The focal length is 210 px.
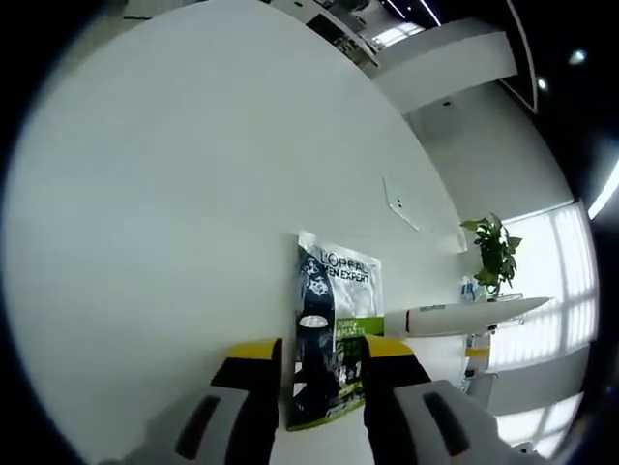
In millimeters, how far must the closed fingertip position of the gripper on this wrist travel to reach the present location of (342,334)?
45

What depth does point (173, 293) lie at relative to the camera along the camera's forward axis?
8.4cm

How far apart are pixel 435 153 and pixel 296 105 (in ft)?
9.688

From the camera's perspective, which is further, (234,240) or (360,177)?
(360,177)

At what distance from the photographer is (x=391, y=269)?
0.817 ft

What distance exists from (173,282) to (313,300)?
95 mm

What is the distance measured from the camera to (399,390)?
0.188 ft

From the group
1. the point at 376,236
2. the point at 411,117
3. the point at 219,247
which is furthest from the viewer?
the point at 411,117

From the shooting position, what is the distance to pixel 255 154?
0.462ft

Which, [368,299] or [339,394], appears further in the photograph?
[368,299]

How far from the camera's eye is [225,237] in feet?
0.372

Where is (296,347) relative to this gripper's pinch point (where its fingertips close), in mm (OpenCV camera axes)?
(-13, 18, 2)

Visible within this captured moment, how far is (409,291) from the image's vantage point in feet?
0.922

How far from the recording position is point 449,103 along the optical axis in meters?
2.119

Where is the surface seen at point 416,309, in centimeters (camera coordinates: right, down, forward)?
(10.0, 6.5, 18.5)

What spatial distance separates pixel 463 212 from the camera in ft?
6.703

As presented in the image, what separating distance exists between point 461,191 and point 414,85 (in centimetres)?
143.9

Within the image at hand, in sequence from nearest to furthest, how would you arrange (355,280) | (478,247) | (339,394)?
(339,394)
(355,280)
(478,247)

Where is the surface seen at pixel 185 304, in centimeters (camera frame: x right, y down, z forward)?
(-7.0, 3.1, 8.7)

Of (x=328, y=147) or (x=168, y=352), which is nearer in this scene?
(x=168, y=352)

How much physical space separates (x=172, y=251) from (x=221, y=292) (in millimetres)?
36

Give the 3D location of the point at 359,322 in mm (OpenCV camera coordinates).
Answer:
(37, 70, 174)

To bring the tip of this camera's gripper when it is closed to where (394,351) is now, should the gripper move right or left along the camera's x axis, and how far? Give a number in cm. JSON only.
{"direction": "right", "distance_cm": 4.0}

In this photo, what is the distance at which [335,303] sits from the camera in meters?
0.159

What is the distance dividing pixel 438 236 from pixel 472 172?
2352mm

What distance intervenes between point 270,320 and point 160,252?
78 mm

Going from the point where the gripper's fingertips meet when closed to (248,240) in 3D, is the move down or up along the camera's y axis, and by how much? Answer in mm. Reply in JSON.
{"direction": "up", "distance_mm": 53}
